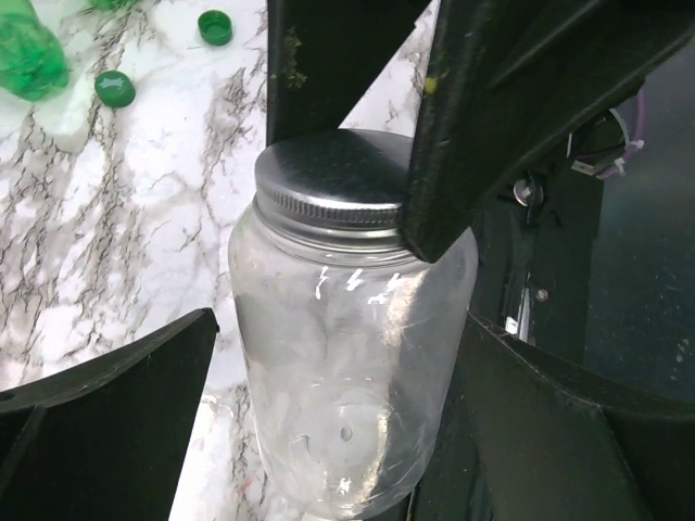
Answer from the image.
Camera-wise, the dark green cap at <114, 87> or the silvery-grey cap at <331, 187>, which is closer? silvery-grey cap
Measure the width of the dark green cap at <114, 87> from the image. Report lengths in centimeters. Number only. 3.0
